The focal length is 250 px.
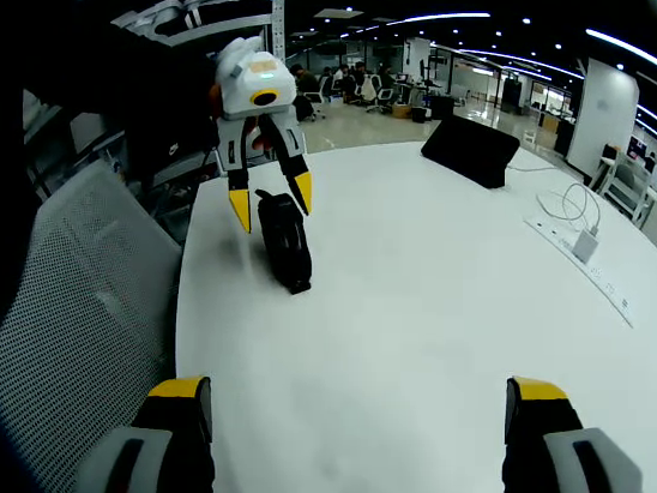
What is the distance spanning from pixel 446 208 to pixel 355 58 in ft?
20.443

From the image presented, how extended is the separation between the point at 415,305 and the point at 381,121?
431.1 centimetres

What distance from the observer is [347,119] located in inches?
158.73

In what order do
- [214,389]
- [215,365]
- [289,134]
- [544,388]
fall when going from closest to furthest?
[544,388]
[214,389]
[215,365]
[289,134]

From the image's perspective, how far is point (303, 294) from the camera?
280 millimetres

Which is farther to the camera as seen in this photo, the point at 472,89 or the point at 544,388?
the point at 472,89

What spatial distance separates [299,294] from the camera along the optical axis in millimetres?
281

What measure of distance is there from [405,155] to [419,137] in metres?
3.017

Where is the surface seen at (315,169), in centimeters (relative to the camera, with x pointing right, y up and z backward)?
(-3.0, 17.3, -55.6)

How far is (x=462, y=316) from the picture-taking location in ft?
0.782

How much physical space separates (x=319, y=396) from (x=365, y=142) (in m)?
3.133

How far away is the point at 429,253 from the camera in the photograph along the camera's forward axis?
319 mm

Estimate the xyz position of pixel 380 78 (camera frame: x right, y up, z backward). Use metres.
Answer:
(0.951, 3.370, -4.204)

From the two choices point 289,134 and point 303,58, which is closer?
point 289,134

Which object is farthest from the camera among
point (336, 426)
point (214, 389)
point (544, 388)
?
point (214, 389)

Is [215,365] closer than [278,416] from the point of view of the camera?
No

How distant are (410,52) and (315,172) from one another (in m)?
6.017

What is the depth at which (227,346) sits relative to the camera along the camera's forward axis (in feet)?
0.765

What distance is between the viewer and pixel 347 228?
372mm

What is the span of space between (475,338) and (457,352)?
0.091 ft

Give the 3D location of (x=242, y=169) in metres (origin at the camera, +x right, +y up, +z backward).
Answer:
(-0.092, 0.082, -0.253)

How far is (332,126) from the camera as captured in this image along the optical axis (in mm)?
3660

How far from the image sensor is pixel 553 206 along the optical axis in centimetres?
41.8
